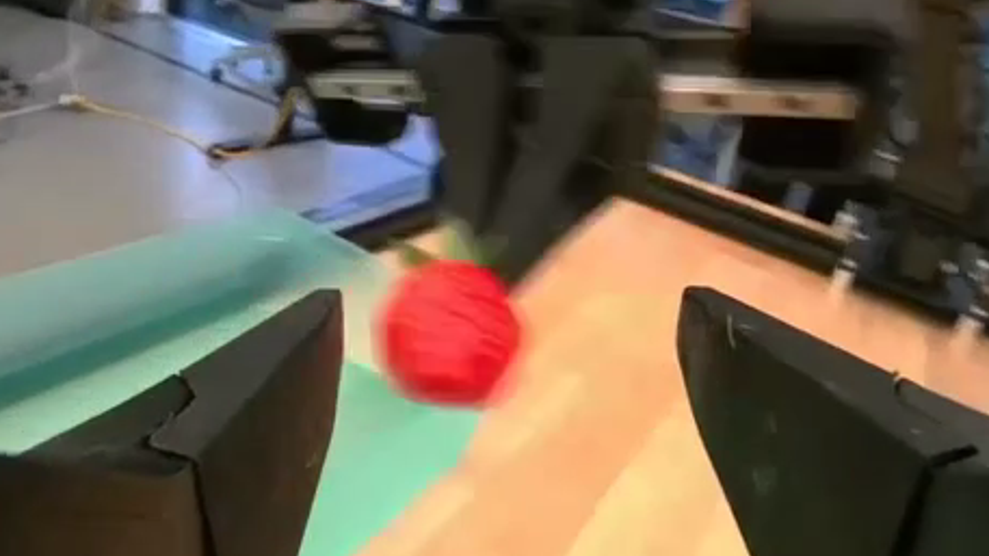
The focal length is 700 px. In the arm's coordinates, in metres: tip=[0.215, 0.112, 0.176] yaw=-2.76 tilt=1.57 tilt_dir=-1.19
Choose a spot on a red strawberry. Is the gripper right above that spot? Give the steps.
Red strawberry: pixel (451, 327)
Spot straight below the gripper: below the picture
Offset right in the picture ≈ -0.006 m
Offset up in the picture ≈ 0.028 m
Picture right, in the arm's axes = (cos(yaw), sin(yaw)) = (cos(-2.76), sin(-2.76)) = (-0.928, -0.372)
Picture up, in the arm's axes = (-sin(yaw), cos(yaw)) = (0.372, -0.928)
Move = offset right * picture right + offset up * picture up = -0.006 * (-0.928, -0.372) + 0.028 * (0.372, -0.928) = (0.016, -0.024) m
Goal = tip + move = (0.215, 0.112) + (0.016, -0.024) = (0.231, 0.088) m
Distance to move = sqrt(0.016^2 + (-0.024)^2) = 0.029 m
Lined up (within 0.02 m)? 0.029 >= 0.02, so no
